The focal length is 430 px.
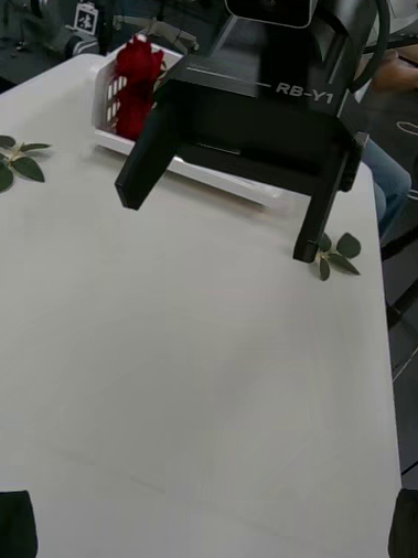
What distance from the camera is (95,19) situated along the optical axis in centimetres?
178.1

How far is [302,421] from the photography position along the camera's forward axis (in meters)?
0.464

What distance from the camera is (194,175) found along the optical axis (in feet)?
2.333

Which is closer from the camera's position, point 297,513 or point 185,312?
point 297,513

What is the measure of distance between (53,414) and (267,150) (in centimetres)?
30.1

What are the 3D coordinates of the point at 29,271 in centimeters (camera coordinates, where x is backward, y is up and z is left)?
(-50.6, 0.8, 20.9)

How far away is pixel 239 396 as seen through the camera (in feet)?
1.523

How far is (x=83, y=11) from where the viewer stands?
1.779m

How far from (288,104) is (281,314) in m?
0.383

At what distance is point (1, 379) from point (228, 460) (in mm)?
228

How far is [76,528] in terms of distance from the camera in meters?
0.334

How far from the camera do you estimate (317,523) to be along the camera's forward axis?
0.389m

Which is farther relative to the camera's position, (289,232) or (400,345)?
(400,345)

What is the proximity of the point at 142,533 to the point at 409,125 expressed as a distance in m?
4.378

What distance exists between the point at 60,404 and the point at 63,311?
114mm

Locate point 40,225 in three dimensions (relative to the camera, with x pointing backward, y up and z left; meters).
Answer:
(-0.567, 0.070, 0.220)

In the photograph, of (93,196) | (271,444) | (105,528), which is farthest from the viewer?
(93,196)

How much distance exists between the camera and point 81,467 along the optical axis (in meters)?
0.368

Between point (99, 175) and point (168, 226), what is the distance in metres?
0.146

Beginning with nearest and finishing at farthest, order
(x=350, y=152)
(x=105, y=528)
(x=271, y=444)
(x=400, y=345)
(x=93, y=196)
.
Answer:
(x=350, y=152)
(x=105, y=528)
(x=271, y=444)
(x=93, y=196)
(x=400, y=345)

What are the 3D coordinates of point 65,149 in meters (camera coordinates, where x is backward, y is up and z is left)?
(-0.709, 0.211, 0.233)

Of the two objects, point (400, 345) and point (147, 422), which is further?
point (400, 345)

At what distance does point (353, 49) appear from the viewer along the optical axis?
254mm
